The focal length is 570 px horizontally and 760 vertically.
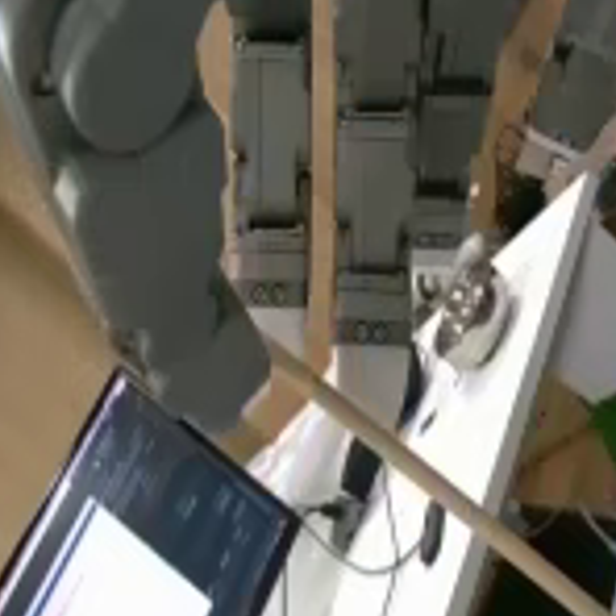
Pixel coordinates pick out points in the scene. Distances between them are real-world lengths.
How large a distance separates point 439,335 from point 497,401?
138mm

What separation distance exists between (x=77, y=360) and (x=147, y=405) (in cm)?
184.6

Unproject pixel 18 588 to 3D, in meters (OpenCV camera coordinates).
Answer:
(-0.393, 0.288, 0.803)

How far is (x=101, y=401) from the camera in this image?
2.820 ft

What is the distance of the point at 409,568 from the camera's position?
24.06 inches

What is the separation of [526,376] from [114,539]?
583mm

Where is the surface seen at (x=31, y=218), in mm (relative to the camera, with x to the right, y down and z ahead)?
(-1166, -286, 2468)

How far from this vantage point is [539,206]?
9.209 feet

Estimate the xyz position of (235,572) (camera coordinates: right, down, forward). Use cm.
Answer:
(-10.1, 27.7, 80.7)

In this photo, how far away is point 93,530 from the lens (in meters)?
0.819

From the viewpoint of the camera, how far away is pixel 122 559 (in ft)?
2.660

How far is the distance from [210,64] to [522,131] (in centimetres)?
176.4

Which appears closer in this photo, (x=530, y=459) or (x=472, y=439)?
(x=472, y=439)

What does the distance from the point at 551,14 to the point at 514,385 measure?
257.6cm

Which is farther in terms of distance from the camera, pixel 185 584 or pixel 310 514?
pixel 310 514

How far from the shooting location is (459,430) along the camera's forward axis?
2.170 ft

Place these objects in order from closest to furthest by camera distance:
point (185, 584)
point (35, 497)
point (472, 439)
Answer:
1. point (472, 439)
2. point (185, 584)
3. point (35, 497)

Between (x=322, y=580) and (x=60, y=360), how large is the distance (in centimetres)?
196.1

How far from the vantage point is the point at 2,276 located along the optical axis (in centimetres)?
255.1

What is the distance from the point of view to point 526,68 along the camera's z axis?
2.949 meters

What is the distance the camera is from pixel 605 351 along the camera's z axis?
2.097ft

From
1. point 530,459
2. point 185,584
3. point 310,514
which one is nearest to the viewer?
point 185,584
